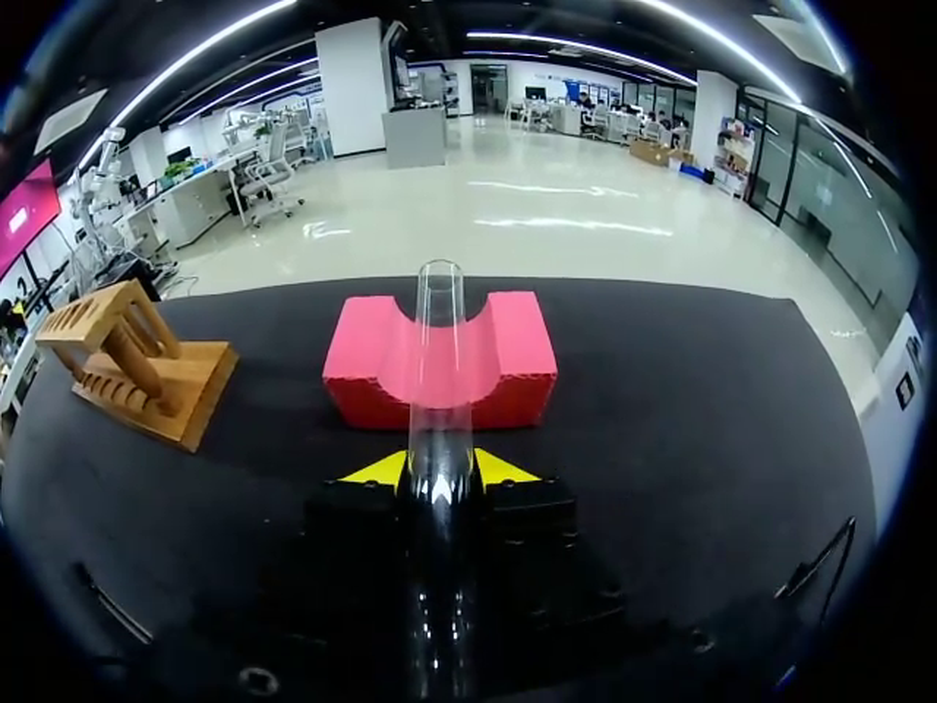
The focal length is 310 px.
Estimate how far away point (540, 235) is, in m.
1.919
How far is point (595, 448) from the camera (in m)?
0.113
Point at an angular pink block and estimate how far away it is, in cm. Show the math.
Position in the image: (505, 359)
Opposite edges: (325, 366), (553, 358)
Apparent span = √((553 - 325)² + (366 - 358)²) = 228 px
Actual span ≈ 7.9 cm
Depth = focal length × actual span / apparent span = 310 × 7.9 / 228 = 10.7 cm
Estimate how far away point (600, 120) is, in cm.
446.9
